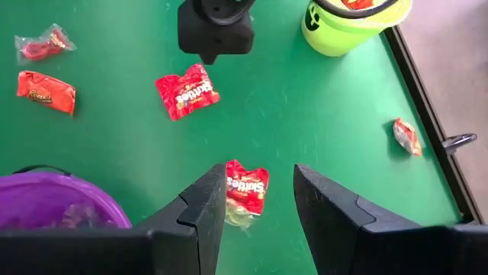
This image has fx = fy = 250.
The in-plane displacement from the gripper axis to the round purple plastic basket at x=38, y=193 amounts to 21 centimetres left and 8 centimetres down.
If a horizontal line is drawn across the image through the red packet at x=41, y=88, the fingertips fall below it.
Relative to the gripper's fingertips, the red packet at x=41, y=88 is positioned 28 centimetres left, 0 centimetres up and 23 centimetres forward.
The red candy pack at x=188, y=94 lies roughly 29 centimetres from the fingertips.
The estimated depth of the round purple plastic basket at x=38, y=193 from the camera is 24 centimetres.
